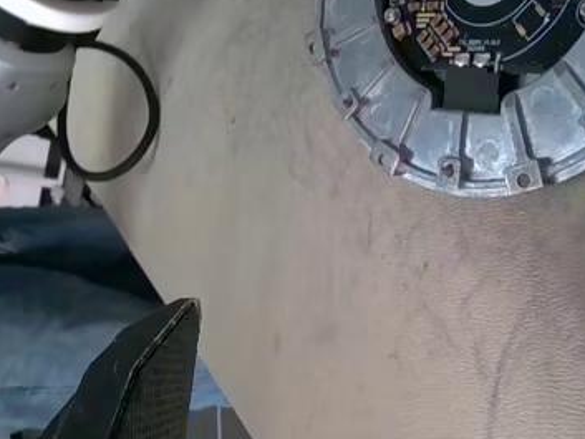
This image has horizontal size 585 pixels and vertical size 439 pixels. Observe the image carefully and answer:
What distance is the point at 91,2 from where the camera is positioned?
0.842 ft

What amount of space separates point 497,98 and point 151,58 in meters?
0.24

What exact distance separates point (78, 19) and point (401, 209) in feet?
0.52

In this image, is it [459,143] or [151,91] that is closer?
[459,143]

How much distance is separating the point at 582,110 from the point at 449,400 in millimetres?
73

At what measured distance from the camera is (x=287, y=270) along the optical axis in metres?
0.22

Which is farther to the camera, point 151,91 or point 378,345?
point 151,91

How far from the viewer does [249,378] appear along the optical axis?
235 millimetres

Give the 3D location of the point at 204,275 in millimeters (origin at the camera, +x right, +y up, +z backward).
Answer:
(-36, -23, -272)

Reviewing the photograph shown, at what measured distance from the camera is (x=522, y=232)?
13.1 centimetres

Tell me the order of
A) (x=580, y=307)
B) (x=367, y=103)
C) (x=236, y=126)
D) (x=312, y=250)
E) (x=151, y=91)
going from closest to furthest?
(x=580, y=307) → (x=367, y=103) → (x=312, y=250) → (x=236, y=126) → (x=151, y=91)

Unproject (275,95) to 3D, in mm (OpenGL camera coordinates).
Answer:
(-5, 43, -229)

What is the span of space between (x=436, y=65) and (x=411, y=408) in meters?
0.08

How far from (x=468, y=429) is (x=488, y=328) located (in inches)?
0.95

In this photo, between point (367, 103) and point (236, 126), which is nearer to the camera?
point (367, 103)

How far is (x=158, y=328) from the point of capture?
93 mm

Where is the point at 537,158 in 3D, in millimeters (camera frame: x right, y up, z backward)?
(46, 12, -121)

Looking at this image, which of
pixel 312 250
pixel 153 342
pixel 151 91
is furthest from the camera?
pixel 151 91

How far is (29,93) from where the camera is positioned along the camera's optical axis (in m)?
0.28

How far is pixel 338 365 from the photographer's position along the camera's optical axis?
190 millimetres

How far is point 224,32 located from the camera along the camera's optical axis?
264mm

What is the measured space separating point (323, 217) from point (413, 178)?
0.06 metres

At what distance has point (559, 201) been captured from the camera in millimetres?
123
